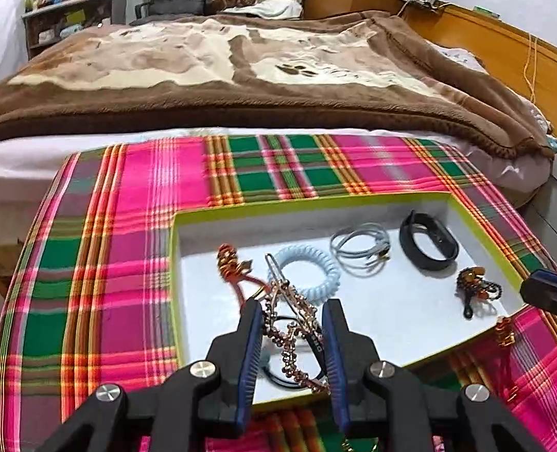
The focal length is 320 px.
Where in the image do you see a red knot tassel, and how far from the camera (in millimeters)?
(504, 331), 180 millimeters

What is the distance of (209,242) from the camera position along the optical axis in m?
0.25

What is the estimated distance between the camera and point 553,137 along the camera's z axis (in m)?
0.83

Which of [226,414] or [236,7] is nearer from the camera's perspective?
[226,414]

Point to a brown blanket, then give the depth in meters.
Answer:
(244,79), 0.689 meters

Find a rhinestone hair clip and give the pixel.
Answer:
(288,337)

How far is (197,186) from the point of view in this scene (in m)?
0.31

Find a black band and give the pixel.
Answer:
(427,241)

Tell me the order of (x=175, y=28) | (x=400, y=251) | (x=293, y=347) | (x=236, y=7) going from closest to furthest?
1. (x=293, y=347)
2. (x=400, y=251)
3. (x=175, y=28)
4. (x=236, y=7)

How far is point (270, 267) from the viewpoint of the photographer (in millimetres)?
239

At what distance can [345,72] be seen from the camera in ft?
3.10

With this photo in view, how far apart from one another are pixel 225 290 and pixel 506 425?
200 mm

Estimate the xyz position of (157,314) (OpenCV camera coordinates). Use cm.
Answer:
(-8.6, 6.2, 20.6)

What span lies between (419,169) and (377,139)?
8.1 centimetres

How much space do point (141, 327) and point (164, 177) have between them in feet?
0.56

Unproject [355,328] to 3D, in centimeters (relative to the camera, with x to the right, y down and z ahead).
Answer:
(5.5, 7.3, 21.3)

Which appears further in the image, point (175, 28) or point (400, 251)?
point (175, 28)

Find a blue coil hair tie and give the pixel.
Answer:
[311, 280]

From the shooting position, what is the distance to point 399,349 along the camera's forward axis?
0.20 metres

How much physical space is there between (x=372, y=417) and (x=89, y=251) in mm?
252

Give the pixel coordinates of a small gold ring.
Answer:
(360,447)

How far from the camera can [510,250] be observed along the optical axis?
294 mm

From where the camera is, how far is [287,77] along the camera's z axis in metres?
0.79
